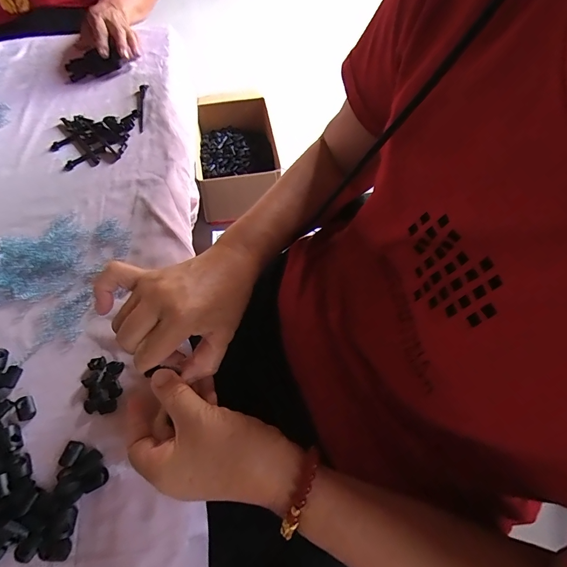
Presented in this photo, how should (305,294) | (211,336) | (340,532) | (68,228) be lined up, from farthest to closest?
(68,228), (305,294), (211,336), (340,532)

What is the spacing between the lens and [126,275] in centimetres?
28.8

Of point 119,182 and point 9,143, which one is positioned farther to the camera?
point 9,143

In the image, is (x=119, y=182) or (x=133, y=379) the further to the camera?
(x=119, y=182)

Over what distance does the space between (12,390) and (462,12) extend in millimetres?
467

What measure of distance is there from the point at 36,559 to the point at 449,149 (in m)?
0.415

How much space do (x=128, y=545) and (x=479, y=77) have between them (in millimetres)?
388

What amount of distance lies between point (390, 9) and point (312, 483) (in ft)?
1.126

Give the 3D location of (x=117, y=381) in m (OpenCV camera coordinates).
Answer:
(-0.157, 0.093, 0.332)

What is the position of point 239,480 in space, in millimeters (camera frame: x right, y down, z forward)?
(-30, 131, 234)

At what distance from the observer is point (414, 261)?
24.8 cm

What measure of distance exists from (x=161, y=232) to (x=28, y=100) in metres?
0.412

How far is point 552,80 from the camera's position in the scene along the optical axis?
0.156 meters

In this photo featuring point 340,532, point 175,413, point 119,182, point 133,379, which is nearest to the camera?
point 340,532

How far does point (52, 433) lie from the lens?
12.43 inches

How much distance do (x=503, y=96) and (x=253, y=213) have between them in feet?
0.757

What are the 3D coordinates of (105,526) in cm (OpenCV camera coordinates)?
(-13.8, 19.0, 27.5)

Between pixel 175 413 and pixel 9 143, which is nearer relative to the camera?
pixel 175 413

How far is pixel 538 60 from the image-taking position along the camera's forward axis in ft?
0.527

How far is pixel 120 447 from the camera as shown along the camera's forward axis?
0.303 meters

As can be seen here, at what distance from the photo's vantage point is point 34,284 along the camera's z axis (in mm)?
392

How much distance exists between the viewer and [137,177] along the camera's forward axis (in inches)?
19.01

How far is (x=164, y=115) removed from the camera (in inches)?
21.88
